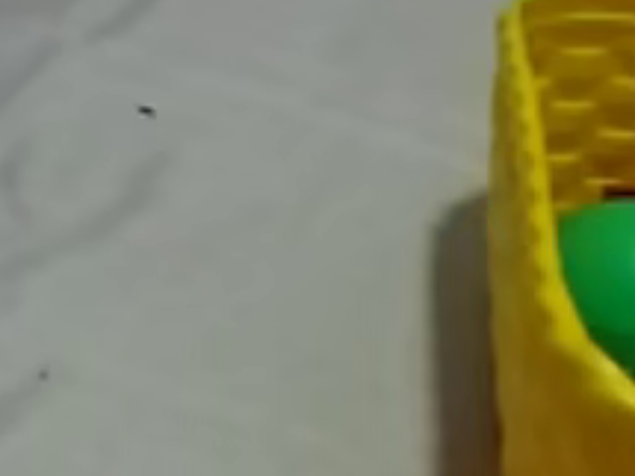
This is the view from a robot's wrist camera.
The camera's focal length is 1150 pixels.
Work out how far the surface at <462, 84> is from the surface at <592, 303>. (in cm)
About 19 cm
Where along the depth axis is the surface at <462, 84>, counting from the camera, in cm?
About 52 cm
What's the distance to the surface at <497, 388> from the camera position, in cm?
About 34 cm
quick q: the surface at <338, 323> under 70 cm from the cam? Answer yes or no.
Yes
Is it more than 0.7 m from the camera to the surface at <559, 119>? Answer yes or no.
No
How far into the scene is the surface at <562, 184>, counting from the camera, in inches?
About 17 in
